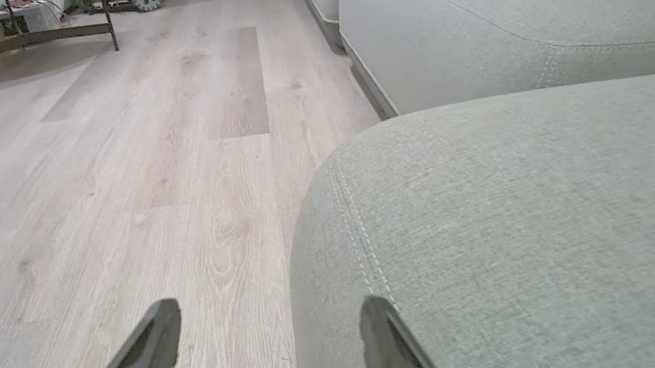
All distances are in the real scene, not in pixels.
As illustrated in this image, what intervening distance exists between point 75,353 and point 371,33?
94.6 centimetres

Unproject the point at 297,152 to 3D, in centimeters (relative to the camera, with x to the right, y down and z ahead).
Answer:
(-7.5, -7.2, 111.4)

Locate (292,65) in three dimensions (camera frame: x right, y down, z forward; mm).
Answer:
(-129, -414, 1672)

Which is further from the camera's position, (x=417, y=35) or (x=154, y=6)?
(x=154, y=6)

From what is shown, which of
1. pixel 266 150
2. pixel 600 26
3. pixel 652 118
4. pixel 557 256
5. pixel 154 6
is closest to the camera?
pixel 557 256

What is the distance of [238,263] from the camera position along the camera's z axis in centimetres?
77.4

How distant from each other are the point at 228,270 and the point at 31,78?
162.2cm

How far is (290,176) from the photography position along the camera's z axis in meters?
1.021

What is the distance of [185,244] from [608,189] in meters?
0.711

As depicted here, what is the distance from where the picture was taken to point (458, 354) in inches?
7.23

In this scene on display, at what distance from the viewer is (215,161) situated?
110.6 cm

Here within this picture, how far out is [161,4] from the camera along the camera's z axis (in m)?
2.885

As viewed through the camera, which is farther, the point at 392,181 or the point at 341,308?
the point at 392,181

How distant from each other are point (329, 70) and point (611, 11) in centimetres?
106.5

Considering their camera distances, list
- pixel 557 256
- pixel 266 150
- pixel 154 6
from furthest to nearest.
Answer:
1. pixel 154 6
2. pixel 266 150
3. pixel 557 256

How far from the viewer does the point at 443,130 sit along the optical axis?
1.130 ft

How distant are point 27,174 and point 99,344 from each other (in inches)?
27.59

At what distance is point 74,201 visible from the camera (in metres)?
0.977

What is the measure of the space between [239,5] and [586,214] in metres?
2.699

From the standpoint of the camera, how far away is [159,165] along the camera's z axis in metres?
1.097

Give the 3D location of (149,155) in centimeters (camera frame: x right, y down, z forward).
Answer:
(-46.3, -7.4, 115.4)

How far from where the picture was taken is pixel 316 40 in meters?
1.912

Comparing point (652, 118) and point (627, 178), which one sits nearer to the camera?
point (627, 178)
